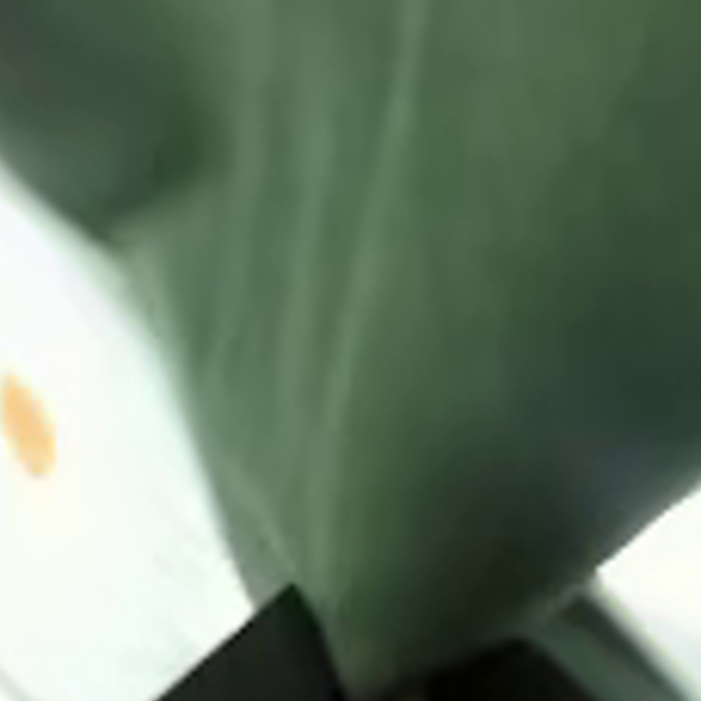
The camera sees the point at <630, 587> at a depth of 30.0 centimetres.
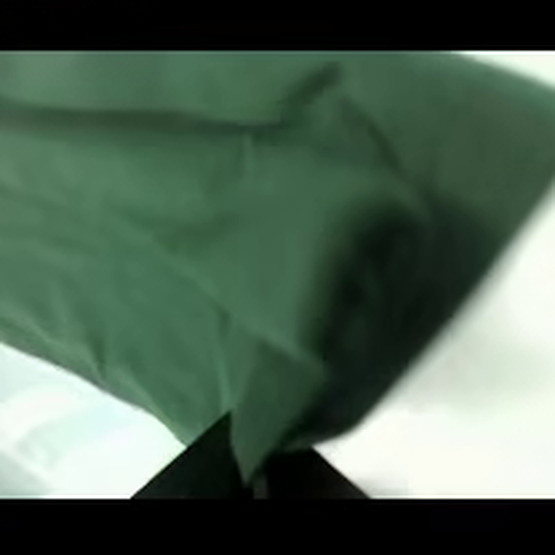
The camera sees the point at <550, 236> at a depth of 16.4 centimetres.
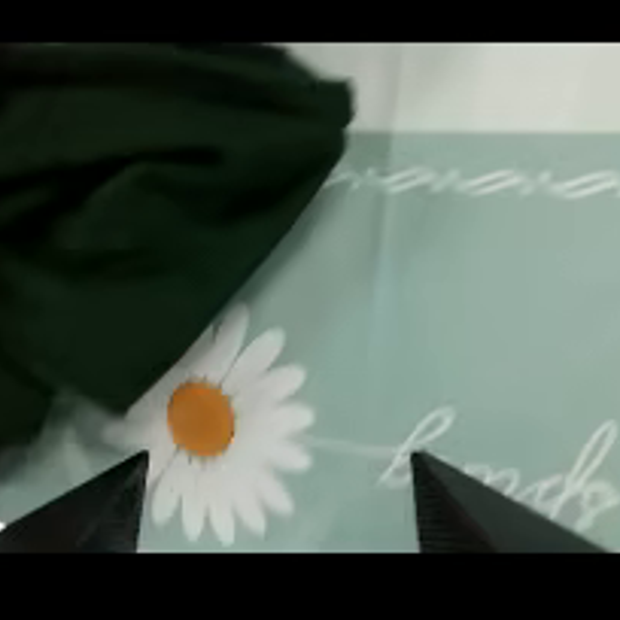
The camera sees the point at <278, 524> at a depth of 34.5 centimetres.
